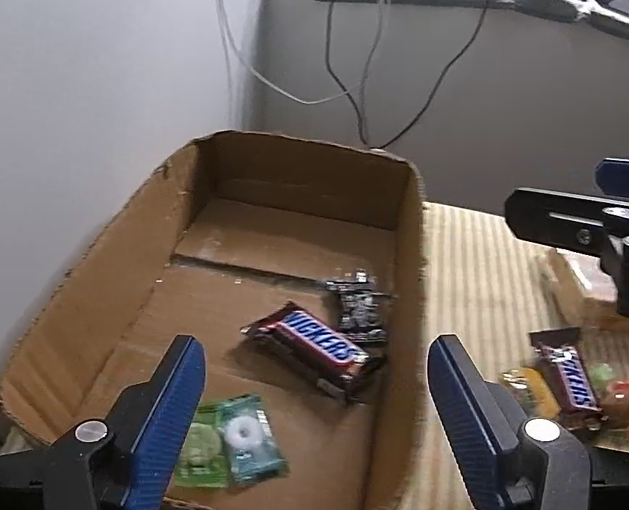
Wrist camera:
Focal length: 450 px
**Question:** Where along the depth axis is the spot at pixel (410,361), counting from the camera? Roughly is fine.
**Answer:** About 20cm from the camera.

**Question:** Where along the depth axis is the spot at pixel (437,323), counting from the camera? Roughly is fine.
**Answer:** 28cm from the camera.

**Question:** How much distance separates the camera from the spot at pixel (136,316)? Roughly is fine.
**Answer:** 26cm.

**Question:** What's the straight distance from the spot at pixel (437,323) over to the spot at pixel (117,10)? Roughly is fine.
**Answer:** Around 30cm, point to point.

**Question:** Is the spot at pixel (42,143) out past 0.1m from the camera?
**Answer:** Yes.

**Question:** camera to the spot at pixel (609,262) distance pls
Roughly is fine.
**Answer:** About 10cm.

